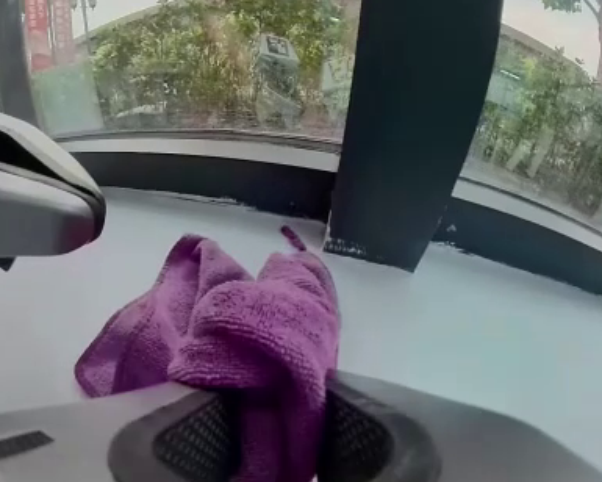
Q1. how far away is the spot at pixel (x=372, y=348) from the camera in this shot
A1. 13.0 cm.

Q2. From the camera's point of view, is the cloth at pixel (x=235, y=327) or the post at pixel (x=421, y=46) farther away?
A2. The post.

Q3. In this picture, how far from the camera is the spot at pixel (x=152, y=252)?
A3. 17.4 cm.

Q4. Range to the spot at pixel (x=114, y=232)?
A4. 19.0 cm.

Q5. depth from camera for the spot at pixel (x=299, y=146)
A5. 25.6 cm.

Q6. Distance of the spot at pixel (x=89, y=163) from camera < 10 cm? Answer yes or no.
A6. No.

